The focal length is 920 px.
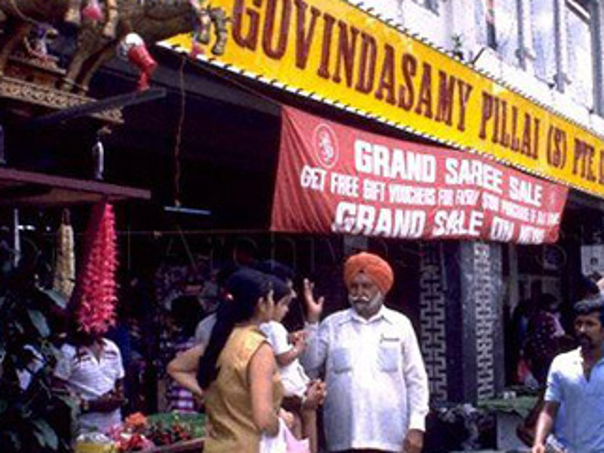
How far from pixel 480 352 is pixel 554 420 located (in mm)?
6933

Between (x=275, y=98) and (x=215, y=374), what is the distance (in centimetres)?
488

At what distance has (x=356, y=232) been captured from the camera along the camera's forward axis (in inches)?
330

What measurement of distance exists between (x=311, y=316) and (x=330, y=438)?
2.21 ft

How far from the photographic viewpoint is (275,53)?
7579 millimetres

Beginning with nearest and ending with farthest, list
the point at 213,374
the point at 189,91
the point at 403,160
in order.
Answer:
the point at 213,374 → the point at 189,91 → the point at 403,160

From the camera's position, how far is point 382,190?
8.69m

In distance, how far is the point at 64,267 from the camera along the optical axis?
546 centimetres

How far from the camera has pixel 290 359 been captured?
15.1ft

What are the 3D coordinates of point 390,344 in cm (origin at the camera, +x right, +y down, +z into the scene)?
(47, 63, 483)

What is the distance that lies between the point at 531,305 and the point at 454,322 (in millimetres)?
4947

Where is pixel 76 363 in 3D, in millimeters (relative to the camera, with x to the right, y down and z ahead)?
(-1533, 938, 6346)

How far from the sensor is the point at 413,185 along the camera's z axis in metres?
9.26

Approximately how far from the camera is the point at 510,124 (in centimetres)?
1218

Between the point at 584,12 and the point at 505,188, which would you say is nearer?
the point at 505,188

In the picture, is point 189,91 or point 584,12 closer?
point 189,91

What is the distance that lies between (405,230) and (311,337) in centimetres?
438

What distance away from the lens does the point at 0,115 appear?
529 centimetres

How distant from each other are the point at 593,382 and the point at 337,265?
6964 millimetres

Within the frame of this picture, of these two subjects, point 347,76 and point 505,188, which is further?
point 505,188

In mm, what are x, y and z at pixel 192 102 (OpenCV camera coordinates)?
(-929, -1062, 7991)

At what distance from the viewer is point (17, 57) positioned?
210 inches

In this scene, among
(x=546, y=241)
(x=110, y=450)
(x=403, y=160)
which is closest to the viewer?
(x=110, y=450)
